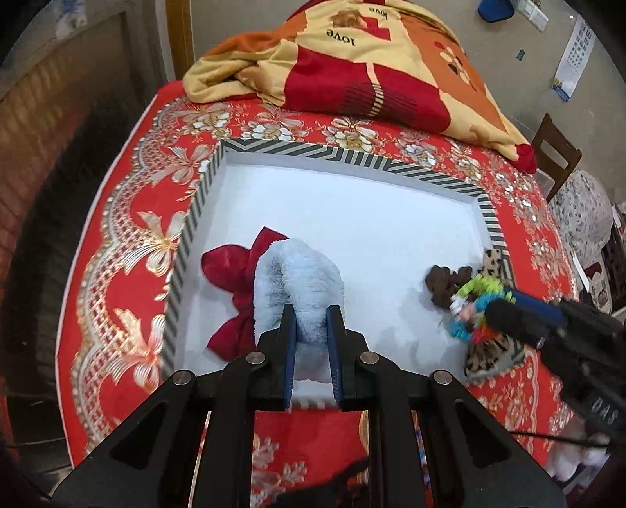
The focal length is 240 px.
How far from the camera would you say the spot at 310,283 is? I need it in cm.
12 centimetres.
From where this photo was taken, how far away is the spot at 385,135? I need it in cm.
31 centimetres.
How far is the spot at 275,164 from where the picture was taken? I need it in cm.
25 centimetres.
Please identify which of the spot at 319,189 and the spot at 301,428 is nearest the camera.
The spot at 301,428.
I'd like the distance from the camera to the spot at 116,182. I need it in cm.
22 centimetres.
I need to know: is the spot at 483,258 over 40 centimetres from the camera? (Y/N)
N.
